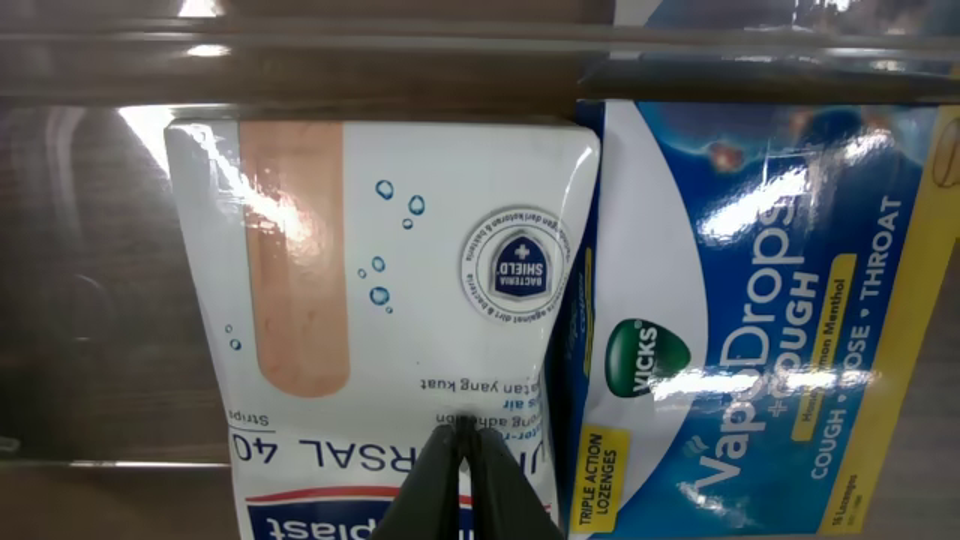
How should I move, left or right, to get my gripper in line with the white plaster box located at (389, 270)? Left, no doubt.
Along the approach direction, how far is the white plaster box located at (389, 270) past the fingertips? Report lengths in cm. Estimated 1cm.
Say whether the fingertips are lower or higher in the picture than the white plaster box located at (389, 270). The fingertips are lower in the picture.
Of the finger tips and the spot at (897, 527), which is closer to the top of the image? The finger tips are nearer the top of the image than the spot at (897, 527).
